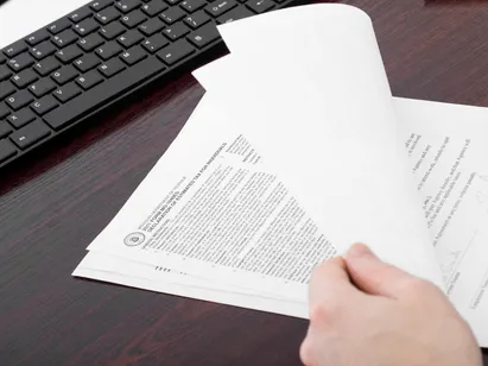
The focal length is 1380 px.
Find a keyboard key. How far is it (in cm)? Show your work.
Position in the image: (103, 93)
Edge pixels: (48, 122), (188, 44)
Apparent span = sqrt((188 - 48)^2 + (122 - 44)^2) = 160 px
Actual span: about 10.7 cm
Depth = focal length * actual span / apparent span = 1380 * 10.7 / 160 = 92.3 cm
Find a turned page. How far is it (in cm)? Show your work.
Position in the image: (325, 126)
Edge pixels: (259, 17), (439, 285)
Apparent span = sqrt((439 - 259)^2 + (285 - 17)^2) = 323 px
Actual span: about 19.9 cm
Depth = focal length * actual span / apparent span = 1380 * 19.9 / 323 = 85.0 cm
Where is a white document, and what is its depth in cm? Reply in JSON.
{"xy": [445, 158], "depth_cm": 84.3}
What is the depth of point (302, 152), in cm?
82.7
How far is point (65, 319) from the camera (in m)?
0.80
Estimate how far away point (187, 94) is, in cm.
93.2
